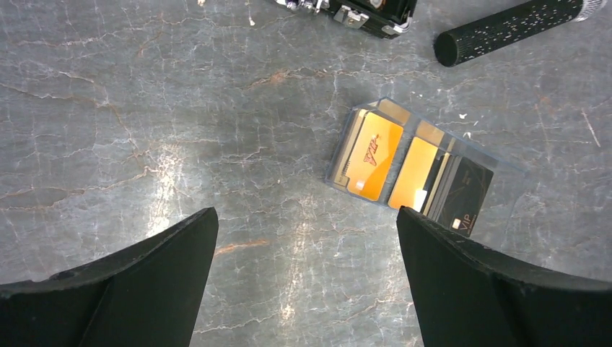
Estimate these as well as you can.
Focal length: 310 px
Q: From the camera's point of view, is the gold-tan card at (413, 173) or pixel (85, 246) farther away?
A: gold-tan card at (413, 173)
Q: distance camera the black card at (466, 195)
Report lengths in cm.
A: 36.4
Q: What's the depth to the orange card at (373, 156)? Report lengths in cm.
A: 33.3
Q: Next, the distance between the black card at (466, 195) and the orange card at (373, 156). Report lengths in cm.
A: 12.7
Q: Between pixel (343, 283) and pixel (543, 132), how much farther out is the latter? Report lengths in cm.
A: 6.7
